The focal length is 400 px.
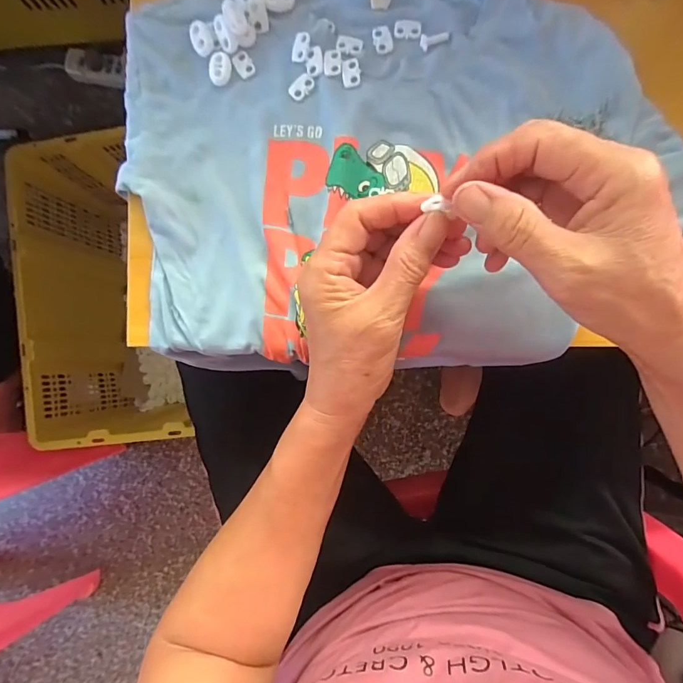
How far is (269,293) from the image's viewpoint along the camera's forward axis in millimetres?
288

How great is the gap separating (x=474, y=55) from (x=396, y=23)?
6.0 cm

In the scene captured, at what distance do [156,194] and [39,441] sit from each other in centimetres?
54.2

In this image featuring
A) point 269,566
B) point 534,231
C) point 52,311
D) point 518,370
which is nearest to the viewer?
point 534,231

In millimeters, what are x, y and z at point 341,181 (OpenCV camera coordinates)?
(0, -108, 280)

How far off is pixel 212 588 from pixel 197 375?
0.186m

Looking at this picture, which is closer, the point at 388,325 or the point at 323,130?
the point at 388,325

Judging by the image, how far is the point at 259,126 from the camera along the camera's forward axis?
30.0cm

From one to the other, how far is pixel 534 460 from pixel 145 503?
795mm

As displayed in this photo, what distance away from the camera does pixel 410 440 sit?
0.795 m

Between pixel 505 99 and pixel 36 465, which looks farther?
pixel 36 465

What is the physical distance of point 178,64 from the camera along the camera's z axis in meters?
0.306

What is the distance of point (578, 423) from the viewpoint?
35.3cm

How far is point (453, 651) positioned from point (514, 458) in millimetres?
202

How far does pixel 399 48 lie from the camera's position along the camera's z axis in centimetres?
28.9

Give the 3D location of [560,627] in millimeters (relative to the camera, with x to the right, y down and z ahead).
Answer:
(169, 222, 295)

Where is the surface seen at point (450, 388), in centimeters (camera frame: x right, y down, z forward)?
(20.3, 9.0, 73.5)

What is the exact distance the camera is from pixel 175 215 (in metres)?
0.297

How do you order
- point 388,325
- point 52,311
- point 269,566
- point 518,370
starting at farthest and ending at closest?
1. point 52,311
2. point 518,370
3. point 269,566
4. point 388,325

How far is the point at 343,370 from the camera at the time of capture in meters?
0.225

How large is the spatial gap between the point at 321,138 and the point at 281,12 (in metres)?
0.094

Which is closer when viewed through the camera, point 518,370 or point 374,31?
point 374,31

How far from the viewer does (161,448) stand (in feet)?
2.813
